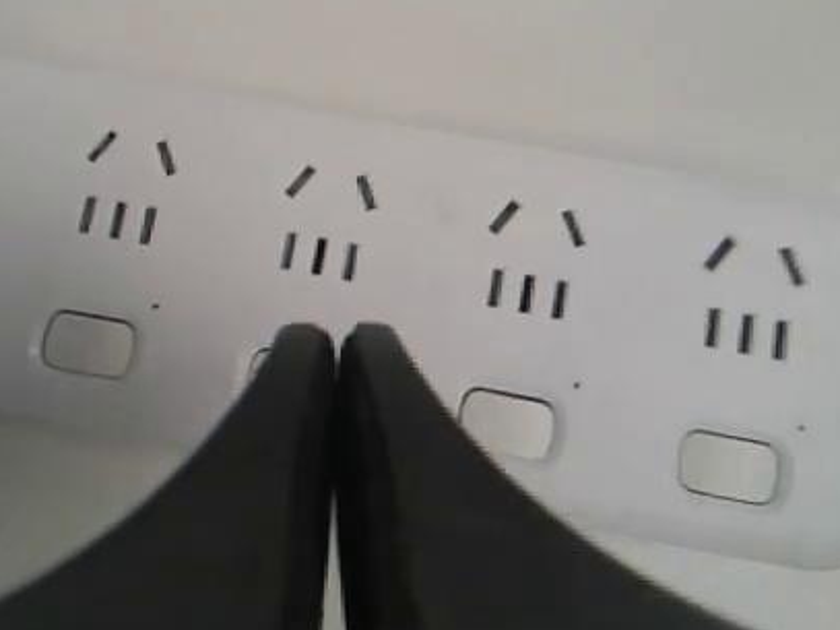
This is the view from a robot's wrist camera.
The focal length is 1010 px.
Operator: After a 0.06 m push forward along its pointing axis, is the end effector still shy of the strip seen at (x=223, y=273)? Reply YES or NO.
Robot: YES
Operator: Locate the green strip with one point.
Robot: I can't answer that: there isn't a green strip in the photo.
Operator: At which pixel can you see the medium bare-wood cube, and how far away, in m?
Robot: I can't find the medium bare-wood cube in this picture.
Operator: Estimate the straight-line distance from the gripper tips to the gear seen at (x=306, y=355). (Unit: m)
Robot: I don't see the gear anywhere in the frame.
